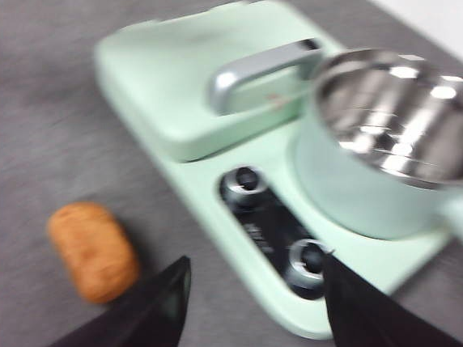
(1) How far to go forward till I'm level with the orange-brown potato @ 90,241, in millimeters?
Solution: The along-axis distance from the fingertips to the orange-brown potato @ 90,241 works out to 148 mm.
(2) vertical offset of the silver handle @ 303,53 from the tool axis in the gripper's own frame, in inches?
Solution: The up/down move of the end effector in its own frame that lines it up with the silver handle @ 303,53 is 2.3 in up.
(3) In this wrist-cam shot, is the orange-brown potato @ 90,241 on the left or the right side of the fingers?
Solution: To bring the tool in line with the orange-brown potato @ 90,241, nudge it left.
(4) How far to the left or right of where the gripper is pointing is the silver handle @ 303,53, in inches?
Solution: Seen from the wrist camera, the silver handle @ 303,53 is offset from the fingertips by 1.8 in right.
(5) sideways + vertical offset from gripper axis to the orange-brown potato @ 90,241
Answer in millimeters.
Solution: To center the orange-brown potato @ 90,241 on the tool axis, the gripper moves 131 mm left and 78 mm down.
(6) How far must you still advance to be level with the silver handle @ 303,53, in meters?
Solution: Moving straight along its axis, the tool tip reaches the level of the silver handle @ 303,53 after 0.260 m.
